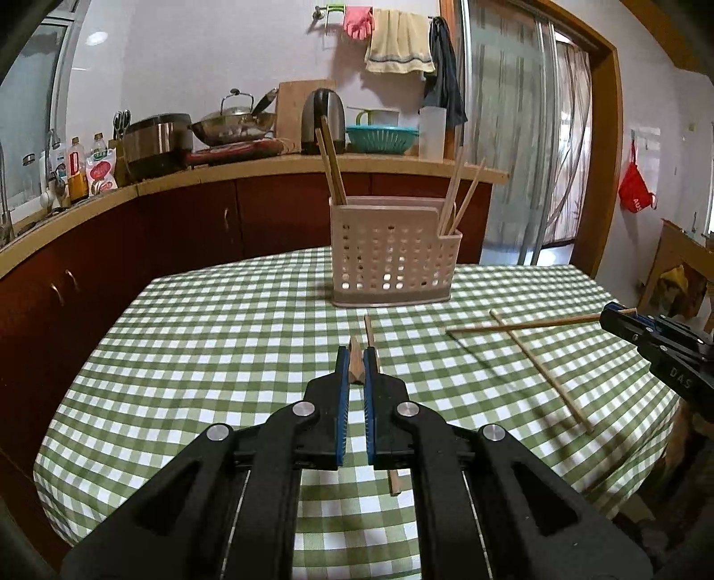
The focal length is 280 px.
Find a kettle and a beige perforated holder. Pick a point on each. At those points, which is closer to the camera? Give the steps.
Kettle: pixel (323, 101), depth: about 68.8 cm
Beige perforated holder: pixel (390, 258), depth: about 36.7 cm
Compare the depths: 36.7 < 68.8
Answer: beige perforated holder
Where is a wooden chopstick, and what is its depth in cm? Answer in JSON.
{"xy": [544, 371], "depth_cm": 26.8}
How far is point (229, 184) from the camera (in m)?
0.658
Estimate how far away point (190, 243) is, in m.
0.726
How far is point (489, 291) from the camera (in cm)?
44.6
